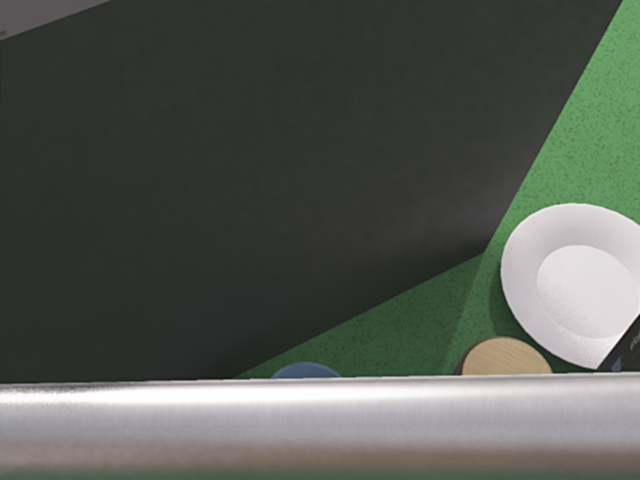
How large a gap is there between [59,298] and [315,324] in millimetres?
352

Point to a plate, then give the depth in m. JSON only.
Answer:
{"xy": [574, 279], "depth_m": 1.325}

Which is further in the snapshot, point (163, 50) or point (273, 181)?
point (273, 181)

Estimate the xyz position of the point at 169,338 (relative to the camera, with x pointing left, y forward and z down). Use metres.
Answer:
(0.108, 1.067, 0.071)

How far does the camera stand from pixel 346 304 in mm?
1229

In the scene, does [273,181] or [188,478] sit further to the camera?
[273,181]

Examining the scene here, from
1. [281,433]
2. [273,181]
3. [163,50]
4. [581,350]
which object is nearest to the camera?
[281,433]

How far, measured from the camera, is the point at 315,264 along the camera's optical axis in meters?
1.113

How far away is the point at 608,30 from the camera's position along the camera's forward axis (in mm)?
1493

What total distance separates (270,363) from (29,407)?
0.618 metres

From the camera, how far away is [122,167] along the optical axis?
2.695ft

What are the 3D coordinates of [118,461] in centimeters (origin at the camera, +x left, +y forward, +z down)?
(8.2, 60.7, 9.0)

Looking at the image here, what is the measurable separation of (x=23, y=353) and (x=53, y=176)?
0.198 meters

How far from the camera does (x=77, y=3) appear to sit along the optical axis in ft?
2.234

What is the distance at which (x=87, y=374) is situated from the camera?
1.035 meters

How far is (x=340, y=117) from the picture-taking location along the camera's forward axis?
3.047ft

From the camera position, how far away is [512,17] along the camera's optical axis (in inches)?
37.52

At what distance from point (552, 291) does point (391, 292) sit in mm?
151
